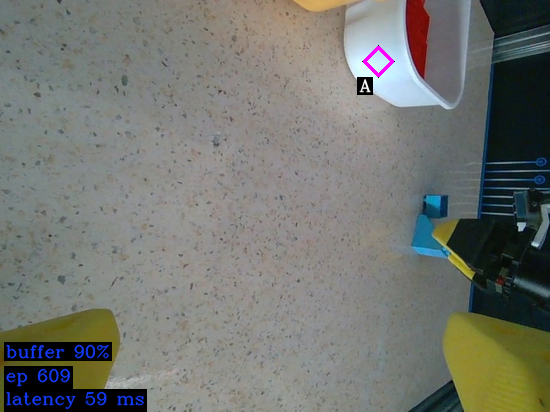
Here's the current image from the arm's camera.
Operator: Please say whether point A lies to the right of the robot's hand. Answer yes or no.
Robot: Yes
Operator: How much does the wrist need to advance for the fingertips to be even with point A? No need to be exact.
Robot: 248 millimeters
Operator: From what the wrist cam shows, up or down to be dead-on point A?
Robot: Up
